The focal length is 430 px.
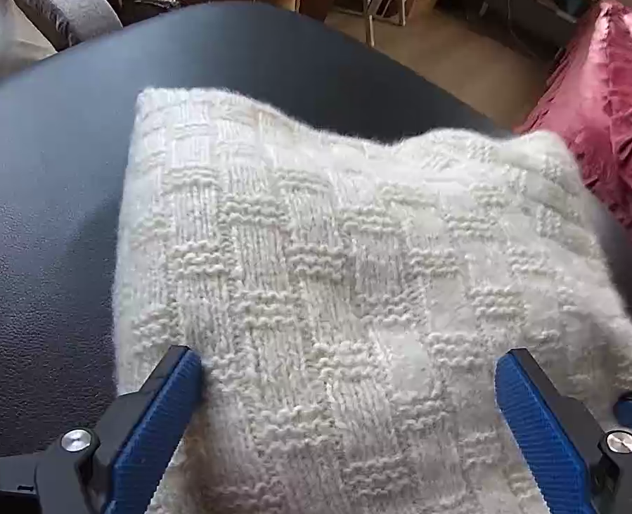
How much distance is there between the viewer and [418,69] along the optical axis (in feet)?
4.738

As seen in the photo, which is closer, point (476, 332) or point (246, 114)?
point (476, 332)

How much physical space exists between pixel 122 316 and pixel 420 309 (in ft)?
0.328

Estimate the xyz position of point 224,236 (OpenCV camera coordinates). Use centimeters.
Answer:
(-3.0, -0.6, 14.0)

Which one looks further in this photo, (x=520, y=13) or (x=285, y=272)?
(x=520, y=13)

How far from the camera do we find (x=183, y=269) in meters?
0.132

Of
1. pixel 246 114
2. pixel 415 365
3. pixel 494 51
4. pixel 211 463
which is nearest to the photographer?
pixel 211 463

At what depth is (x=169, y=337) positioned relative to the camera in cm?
12.2

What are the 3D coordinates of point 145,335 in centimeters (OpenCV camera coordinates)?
(-5.2, 2.4, 12.3)

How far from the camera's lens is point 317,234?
147 mm

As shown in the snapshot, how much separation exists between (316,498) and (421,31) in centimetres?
192.1

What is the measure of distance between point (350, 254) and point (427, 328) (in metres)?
0.036

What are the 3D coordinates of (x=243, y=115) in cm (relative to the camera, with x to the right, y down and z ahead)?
(-3.4, -6.4, 18.8)

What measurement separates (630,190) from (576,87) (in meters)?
0.355

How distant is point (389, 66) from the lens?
388 mm

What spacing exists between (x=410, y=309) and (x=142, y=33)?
0.366 m

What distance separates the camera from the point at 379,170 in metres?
0.181

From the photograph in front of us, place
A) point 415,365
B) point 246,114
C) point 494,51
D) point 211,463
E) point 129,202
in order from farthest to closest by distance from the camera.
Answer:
point 494,51
point 246,114
point 129,202
point 415,365
point 211,463

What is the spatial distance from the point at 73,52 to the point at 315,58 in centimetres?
22.8

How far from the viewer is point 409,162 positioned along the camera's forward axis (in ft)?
0.643

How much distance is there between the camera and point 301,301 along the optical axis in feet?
0.444

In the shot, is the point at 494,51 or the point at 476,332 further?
the point at 494,51

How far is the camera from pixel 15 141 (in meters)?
0.246
